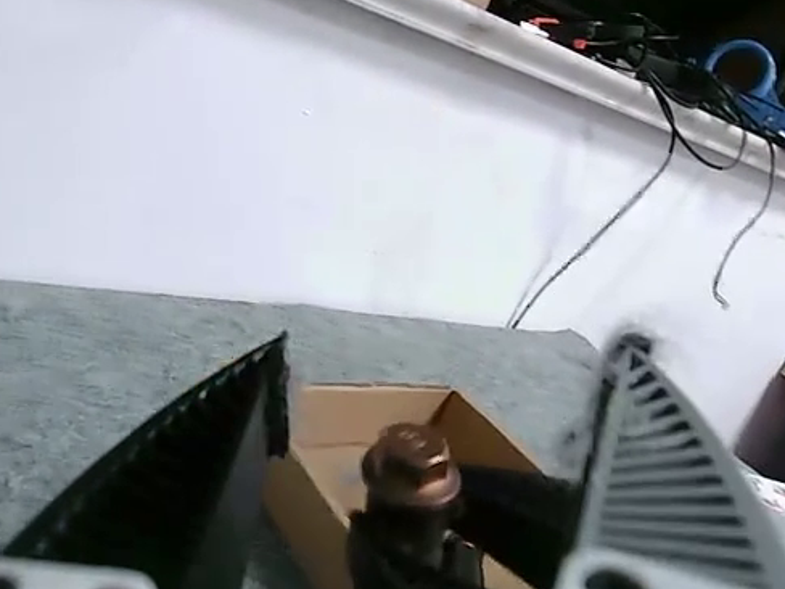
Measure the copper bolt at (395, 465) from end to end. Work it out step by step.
Actual size ≈ 1.9 cm
Opposite edges: (362, 465), (454, 465)
Size in pixels = 454 - 362 = 92 px
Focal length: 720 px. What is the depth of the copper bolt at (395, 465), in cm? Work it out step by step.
Distance from the camera = focal length · actual size / size in pixels = 720 · 1.9 / 92 = 14.9 cm
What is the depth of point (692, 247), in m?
0.845
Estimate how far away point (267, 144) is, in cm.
53.2
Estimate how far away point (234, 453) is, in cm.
10.4
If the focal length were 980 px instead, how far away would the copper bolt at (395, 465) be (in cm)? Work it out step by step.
Distance from the camera = focal length · actual size / size in pixels = 980 · 1.9 / 92 = 20.2 cm
